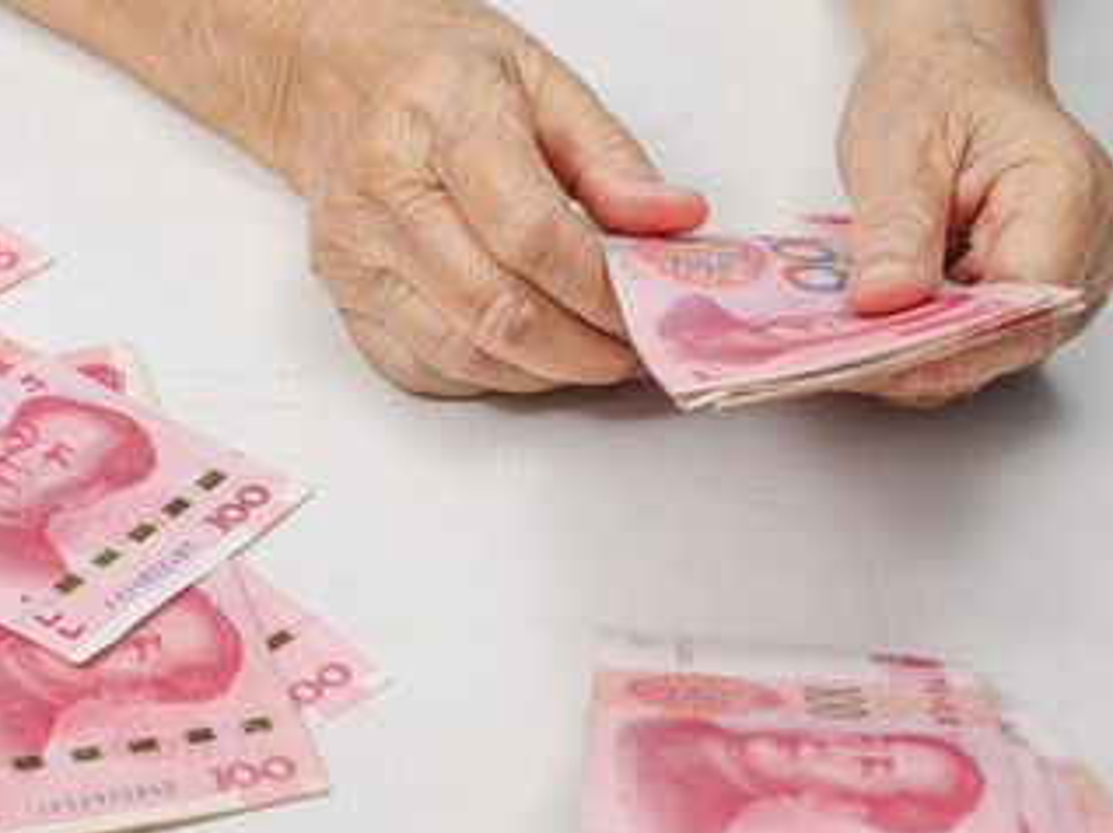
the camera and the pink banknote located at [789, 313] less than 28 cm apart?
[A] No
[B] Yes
A
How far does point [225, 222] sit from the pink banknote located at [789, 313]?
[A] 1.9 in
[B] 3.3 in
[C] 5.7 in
C
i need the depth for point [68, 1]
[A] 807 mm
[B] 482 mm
A
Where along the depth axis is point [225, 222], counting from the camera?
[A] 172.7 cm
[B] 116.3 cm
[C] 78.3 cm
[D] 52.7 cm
C
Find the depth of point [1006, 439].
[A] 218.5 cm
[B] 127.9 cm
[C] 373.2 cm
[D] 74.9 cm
D
